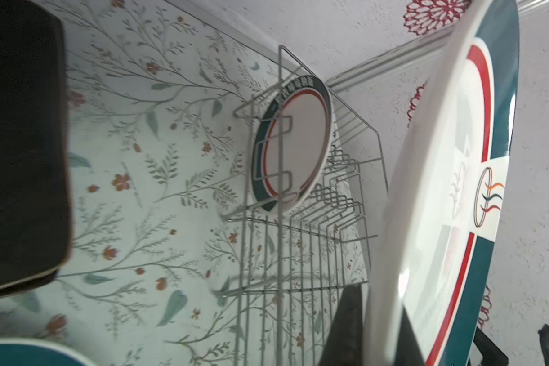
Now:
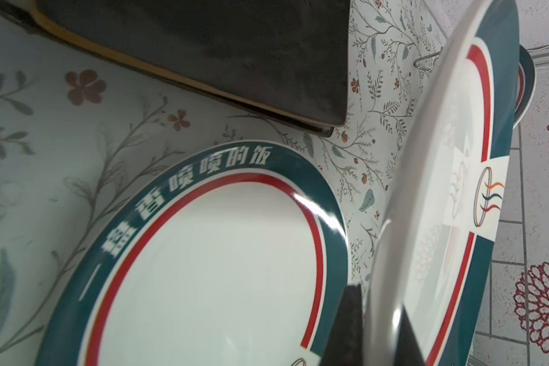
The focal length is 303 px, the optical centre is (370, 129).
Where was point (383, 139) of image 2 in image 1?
[192, 220]
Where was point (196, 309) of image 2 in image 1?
out of view
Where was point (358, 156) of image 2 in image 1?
[144, 263]
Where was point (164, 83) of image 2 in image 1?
out of view
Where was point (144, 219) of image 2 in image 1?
out of view
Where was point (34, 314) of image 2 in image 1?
out of view
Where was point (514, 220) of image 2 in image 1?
hidden
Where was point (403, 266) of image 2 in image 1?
moved
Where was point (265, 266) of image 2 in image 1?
out of view
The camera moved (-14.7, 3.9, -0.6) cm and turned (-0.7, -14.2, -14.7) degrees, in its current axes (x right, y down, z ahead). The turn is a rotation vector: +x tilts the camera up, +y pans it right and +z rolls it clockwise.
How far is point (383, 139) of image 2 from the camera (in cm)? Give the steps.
Match in image 1: (192, 220)
Lens distortion: small, but non-square pixels can throw off triangulation
Estimated depth ≈ 39.3 cm
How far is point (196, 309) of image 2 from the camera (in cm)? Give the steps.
Match in image 1: out of view, so can't triangulate
Estimated depth ≈ 18.4 cm
